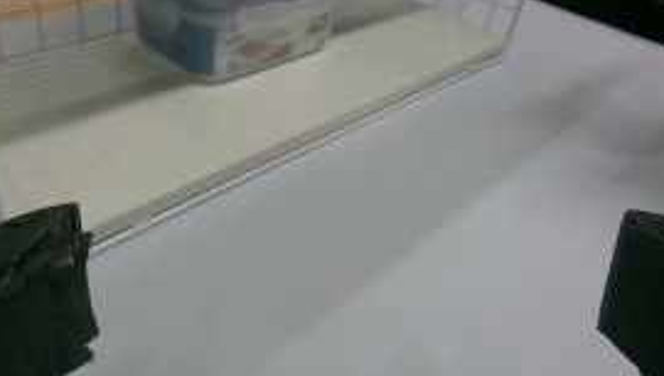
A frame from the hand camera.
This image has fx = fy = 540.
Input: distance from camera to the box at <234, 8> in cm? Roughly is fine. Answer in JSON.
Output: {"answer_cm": 29}
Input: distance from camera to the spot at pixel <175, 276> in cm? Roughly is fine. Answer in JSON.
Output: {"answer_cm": 22}
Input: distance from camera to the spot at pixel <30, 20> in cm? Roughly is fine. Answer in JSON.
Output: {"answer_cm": 35}
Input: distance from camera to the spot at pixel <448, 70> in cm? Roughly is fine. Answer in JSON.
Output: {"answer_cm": 39}
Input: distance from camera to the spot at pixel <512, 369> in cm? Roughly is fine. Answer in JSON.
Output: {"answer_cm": 21}
